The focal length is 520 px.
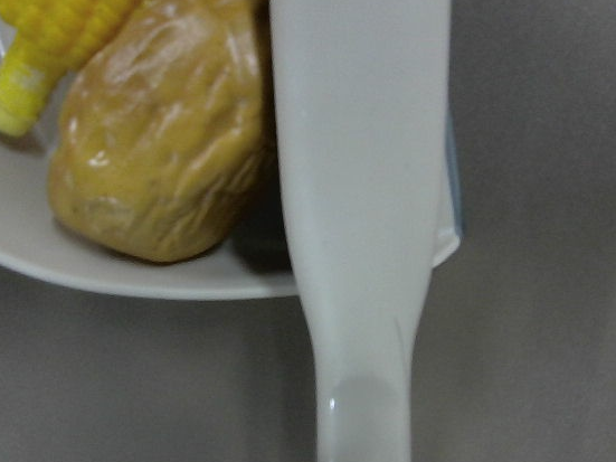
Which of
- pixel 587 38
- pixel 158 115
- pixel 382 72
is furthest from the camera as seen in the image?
pixel 587 38

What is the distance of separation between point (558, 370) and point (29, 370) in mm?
202

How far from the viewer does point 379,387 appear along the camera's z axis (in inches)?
4.51

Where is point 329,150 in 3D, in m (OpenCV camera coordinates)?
(0.005, -0.017, 0.111)

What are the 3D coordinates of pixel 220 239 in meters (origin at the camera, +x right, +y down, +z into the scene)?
(-0.029, 0.003, 0.172)

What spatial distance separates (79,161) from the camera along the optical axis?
0.446 ft

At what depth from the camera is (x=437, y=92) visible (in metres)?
0.12

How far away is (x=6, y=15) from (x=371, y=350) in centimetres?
14.3

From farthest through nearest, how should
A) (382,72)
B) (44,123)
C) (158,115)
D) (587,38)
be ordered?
(44,123) → (587,38) → (158,115) → (382,72)

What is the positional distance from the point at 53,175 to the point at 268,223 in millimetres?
67

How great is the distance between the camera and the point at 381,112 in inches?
4.37

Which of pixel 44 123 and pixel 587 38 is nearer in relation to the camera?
pixel 587 38

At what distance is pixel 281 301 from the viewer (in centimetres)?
19.0

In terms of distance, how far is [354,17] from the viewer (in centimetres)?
10.8

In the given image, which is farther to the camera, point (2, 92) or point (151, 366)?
point (151, 366)

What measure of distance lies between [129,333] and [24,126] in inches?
3.30

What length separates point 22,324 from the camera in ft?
0.69

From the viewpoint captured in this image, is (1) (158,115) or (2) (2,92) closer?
(1) (158,115)

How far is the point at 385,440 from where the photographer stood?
0.372ft

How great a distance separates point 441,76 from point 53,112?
0.14 m

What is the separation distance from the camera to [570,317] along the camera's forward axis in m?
0.17

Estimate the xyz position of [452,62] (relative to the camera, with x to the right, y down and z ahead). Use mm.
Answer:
(48, -56, 172)

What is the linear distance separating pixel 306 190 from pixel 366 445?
0.06m
